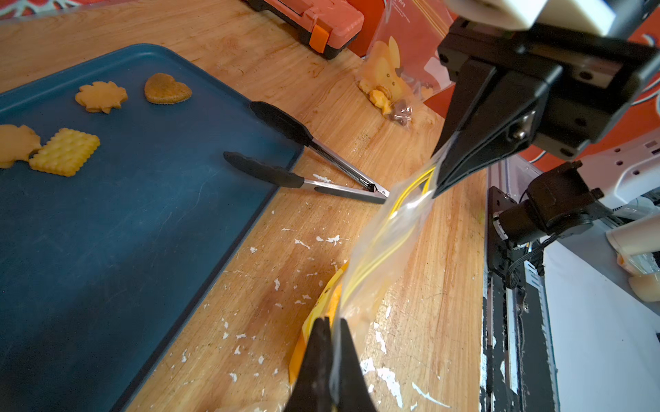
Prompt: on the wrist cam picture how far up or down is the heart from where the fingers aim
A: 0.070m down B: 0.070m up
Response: B

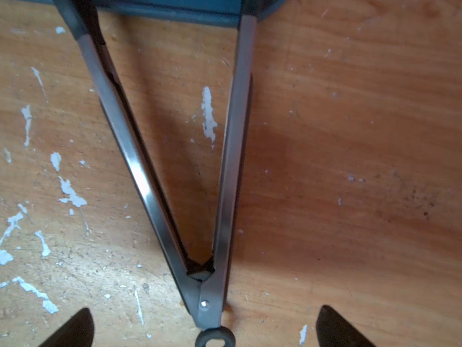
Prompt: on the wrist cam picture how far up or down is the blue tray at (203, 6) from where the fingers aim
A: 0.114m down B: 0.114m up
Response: B

